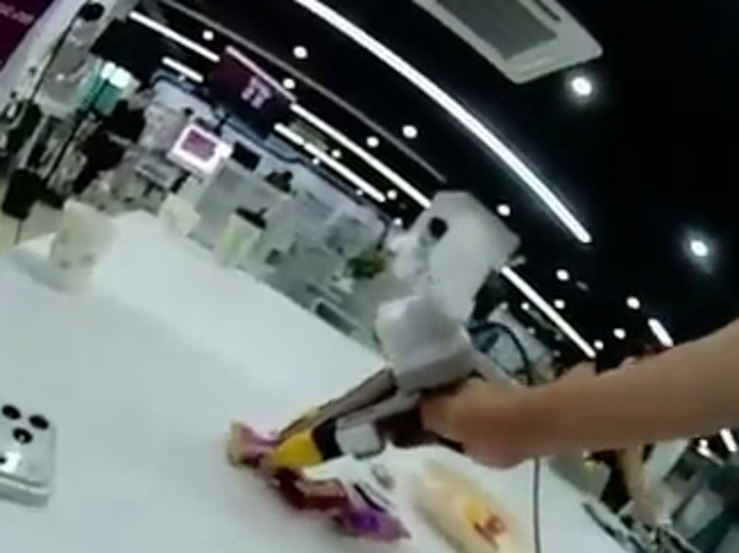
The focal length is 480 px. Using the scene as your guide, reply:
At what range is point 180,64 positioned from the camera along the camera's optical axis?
5.73 metres

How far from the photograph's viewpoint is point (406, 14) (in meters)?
3.52

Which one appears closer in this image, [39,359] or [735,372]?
[735,372]

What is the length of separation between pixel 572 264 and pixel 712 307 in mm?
1704

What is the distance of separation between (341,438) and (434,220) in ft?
16.54

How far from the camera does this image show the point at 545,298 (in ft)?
16.59

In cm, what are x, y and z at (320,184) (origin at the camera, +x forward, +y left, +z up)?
(552.6, 55.0, 107.9)

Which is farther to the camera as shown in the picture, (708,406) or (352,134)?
(352,134)

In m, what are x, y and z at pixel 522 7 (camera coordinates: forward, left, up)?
(2.099, -0.778, 1.406)

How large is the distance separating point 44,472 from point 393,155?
556.3 cm

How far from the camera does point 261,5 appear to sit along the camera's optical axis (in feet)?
15.88

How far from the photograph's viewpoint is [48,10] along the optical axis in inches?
15.55

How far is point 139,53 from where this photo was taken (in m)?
3.28

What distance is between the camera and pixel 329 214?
217.49 inches

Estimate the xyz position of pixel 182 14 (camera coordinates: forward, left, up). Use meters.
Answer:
(5.700, 2.471, 3.825)

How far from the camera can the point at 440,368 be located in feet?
1.18

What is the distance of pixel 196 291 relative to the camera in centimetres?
78.1

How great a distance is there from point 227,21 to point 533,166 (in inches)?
161.53

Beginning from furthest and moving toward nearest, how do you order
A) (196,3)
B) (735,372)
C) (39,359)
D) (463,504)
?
(196,3) → (463,504) → (39,359) → (735,372)

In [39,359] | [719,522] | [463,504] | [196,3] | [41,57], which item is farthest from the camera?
[196,3]

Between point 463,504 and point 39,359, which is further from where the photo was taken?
point 463,504

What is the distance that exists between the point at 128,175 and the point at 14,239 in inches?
103.56

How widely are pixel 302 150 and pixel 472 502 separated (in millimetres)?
5291
